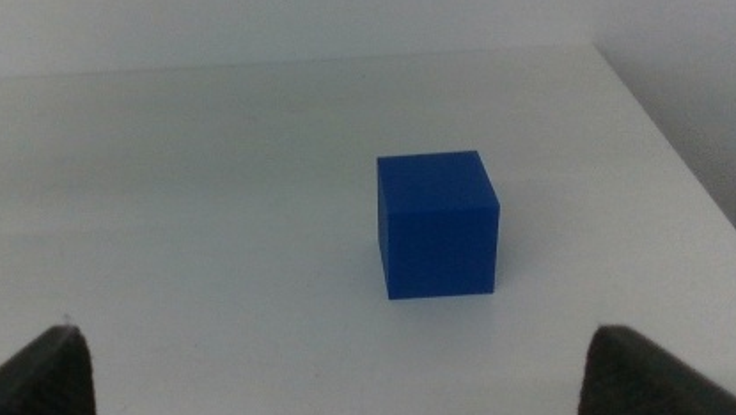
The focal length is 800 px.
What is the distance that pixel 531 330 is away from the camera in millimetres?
371

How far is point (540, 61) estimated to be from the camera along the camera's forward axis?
2.044 feet

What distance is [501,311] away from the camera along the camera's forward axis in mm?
382

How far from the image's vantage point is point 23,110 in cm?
57.0

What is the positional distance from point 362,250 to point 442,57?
26.2cm

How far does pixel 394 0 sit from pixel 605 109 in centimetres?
17.4

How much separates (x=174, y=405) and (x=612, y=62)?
0.464 meters

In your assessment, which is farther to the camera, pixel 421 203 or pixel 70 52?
pixel 70 52

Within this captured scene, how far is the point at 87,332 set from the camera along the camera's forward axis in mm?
369

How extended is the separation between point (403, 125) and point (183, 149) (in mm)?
147

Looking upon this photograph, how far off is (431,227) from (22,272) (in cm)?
21.6

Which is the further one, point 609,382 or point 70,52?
point 70,52

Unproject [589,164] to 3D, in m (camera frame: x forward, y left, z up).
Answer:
(0.492, -0.130, 0.026)

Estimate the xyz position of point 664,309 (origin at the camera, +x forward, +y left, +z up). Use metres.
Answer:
(0.383, -0.133, -0.046)

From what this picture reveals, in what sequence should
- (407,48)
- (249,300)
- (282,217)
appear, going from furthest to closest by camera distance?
(407,48)
(282,217)
(249,300)

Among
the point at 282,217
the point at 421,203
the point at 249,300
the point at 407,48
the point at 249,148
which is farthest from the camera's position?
the point at 407,48

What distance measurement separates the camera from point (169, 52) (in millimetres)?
617

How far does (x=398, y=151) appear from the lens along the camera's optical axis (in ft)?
1.666

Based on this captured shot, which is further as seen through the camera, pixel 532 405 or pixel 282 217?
pixel 282 217

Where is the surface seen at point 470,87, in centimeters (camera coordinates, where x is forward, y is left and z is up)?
(58.6, -7.4, 8.6)

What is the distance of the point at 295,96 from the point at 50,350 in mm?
488

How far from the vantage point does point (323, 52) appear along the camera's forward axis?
2.060ft

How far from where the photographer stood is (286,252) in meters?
0.420
